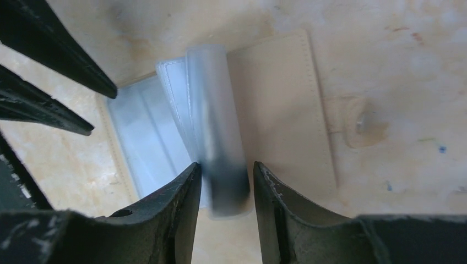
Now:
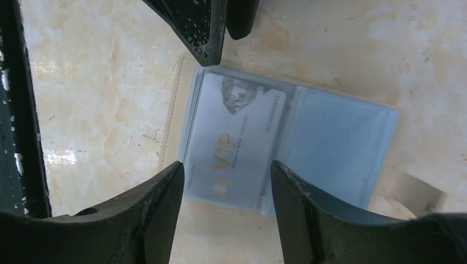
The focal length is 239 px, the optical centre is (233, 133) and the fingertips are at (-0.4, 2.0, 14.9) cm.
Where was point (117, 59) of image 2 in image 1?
[65, 138]
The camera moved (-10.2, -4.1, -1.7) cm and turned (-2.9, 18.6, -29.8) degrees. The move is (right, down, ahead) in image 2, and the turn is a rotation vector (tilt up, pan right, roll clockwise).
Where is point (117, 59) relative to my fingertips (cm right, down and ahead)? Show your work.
Same point in image 1: (65, 138)
Lens distortion: small
With the camera's turn undone = (65, 138) rotated by (2.9, -18.6, 29.8) degrees = (-57, -15)
Disparity in x = -57 - 117 = -174 px
Pixels from centre = -57 - 233 = -290 px
Depth = (focal length * move right - pixels from centre * move ahead) / disparity = (239 * (-10.2) - (-290) * (-1.7)) / (-174) = (-2437.8 - 493) / (-174) = -2930.8 / (-174) = 16.8 cm
Right of the camera ≈ -8.3 cm
Down from the camera ≈ -5.3 cm
From the fingertips = (right, down, depth) - fingertips = (-8.3, -5.3, 16.8) - (-0.4, 2.0, 14.9) = (-7.9, -7.3, 1.9) cm
Between the fingers? no
